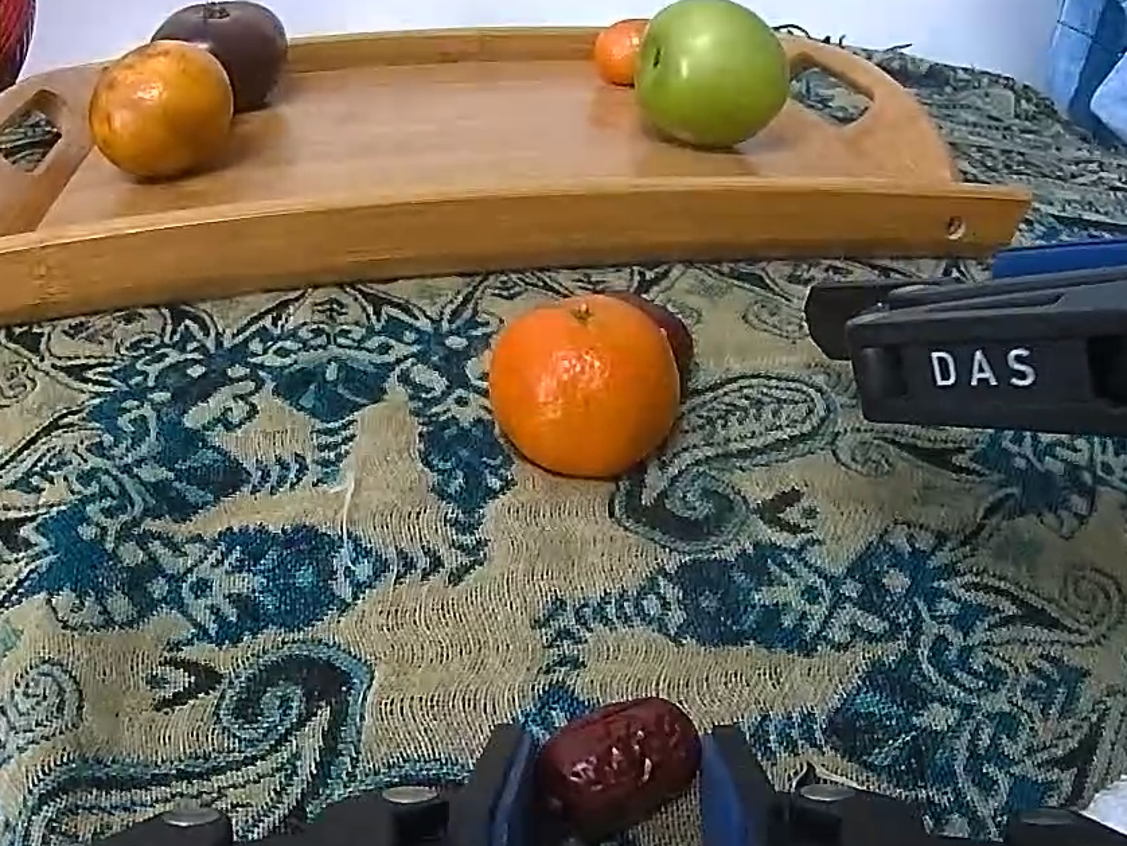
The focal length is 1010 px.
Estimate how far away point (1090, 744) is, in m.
0.185
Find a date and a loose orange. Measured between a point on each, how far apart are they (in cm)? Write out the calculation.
Date: pixel (622, 771), depth ≈ 15.9 cm
Loose orange: pixel (584, 388), depth ≈ 21.0 cm
Offset in the image plane ≈ 6.8 cm
Depth offset = 21.0 - 15.9 = 5.1 cm
Total distance = sqrt(offset in the image plane^2 + depth offset^2) = sqrt(6.8^2 + 5.1^2) = 8.5 cm
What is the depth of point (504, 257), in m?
0.289
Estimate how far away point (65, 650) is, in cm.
17.1
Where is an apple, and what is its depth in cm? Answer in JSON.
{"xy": [712, 71], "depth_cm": 34.2}
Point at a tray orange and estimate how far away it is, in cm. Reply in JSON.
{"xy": [160, 108], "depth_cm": 30.2}
